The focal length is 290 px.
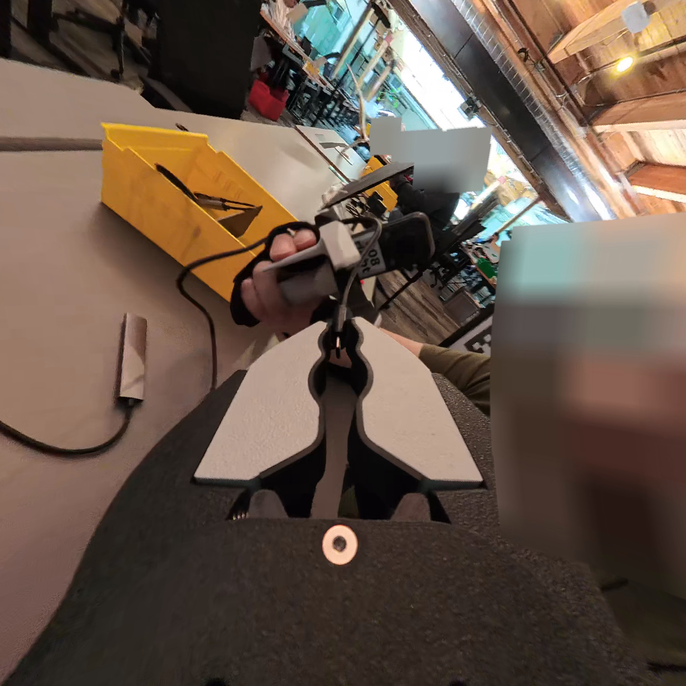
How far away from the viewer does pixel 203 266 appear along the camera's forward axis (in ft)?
1.372

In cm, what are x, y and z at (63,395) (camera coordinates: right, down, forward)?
(-24.2, 4.6, 24.9)

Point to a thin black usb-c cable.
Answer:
[213, 336]

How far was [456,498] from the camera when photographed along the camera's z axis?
0.060 meters

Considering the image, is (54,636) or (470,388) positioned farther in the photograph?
(470,388)

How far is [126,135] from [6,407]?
1.143 feet

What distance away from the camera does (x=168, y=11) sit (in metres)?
0.951

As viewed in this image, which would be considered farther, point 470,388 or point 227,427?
point 470,388

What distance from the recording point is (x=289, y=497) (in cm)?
7.2

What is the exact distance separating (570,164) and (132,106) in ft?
21.847

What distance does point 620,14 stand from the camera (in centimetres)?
284.5

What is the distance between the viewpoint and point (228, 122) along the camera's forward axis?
1001 millimetres

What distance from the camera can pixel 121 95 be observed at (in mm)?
598

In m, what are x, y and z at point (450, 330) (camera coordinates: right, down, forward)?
(1.479, -0.175, 3.965)

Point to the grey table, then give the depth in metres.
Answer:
(55, 259), 0.312 metres

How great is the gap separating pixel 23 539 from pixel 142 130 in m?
0.459

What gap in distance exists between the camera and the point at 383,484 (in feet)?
0.230

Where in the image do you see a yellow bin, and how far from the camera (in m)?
(163, 208), 0.379 m

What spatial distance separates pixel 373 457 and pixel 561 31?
6.928m

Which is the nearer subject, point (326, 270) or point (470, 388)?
point (326, 270)

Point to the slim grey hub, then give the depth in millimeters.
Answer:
(132, 358), 298 millimeters
